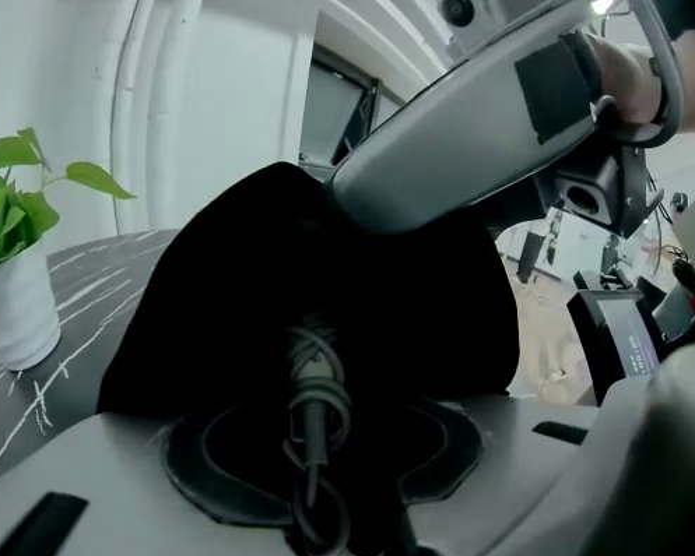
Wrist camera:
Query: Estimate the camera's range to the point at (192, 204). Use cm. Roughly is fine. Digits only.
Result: 64
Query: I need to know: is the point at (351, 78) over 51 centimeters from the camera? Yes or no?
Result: yes
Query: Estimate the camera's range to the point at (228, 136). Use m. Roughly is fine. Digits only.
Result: 0.66
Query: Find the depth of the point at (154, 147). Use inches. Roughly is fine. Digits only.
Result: 15
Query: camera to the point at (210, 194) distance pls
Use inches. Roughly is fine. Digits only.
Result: 28
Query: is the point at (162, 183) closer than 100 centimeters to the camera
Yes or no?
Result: yes
